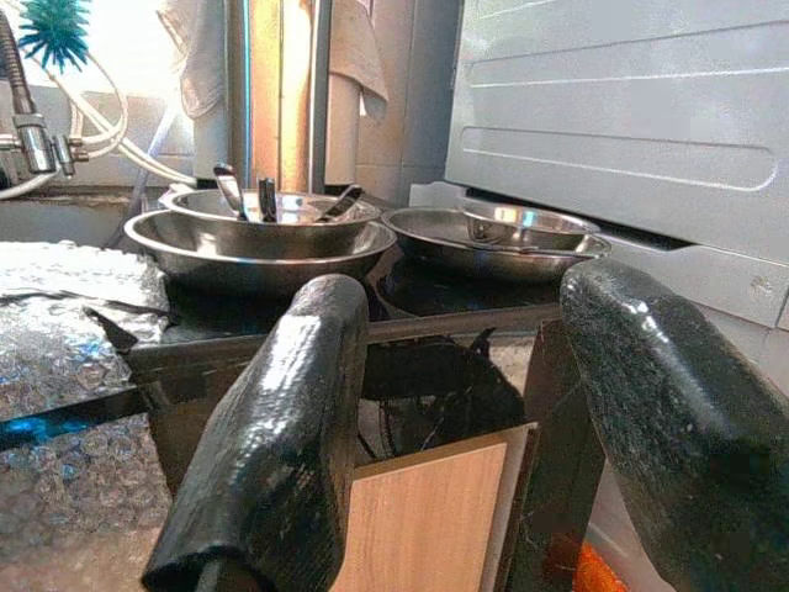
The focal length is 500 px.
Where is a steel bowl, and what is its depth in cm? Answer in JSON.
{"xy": [248, 268], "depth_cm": 28.1}
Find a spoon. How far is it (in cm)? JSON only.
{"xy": [231, 191], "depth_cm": 31.9}
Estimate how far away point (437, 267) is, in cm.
39.6
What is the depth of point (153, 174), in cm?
64.4
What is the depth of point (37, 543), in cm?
21.0
